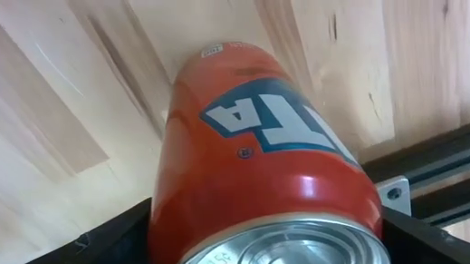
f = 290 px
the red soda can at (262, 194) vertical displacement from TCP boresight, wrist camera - Up: 0.028 m
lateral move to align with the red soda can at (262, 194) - Left: 0.005 m
